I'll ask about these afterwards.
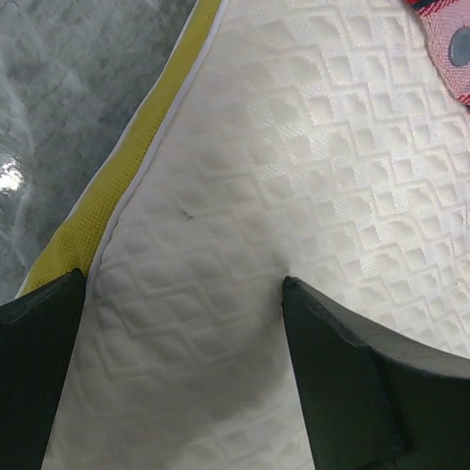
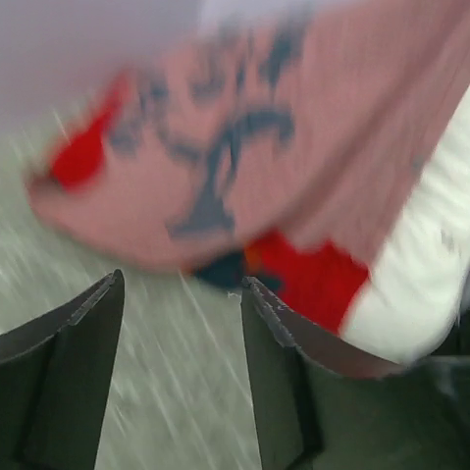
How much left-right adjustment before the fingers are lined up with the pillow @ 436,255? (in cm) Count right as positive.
26.3
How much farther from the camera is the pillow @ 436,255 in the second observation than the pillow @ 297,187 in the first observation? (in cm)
27.2
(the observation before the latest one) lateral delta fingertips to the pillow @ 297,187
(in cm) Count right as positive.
4.3
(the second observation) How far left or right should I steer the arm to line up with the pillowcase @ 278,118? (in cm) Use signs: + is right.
9.8
